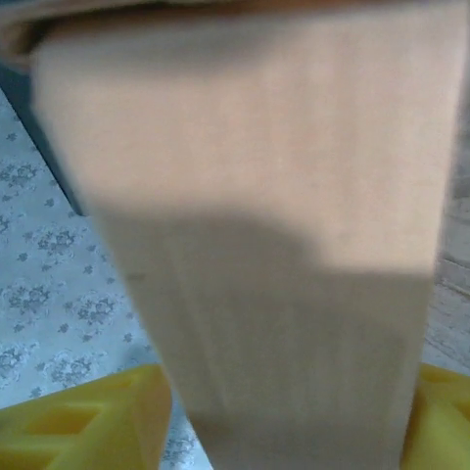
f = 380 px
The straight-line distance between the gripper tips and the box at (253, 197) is 6.1 centimeters.
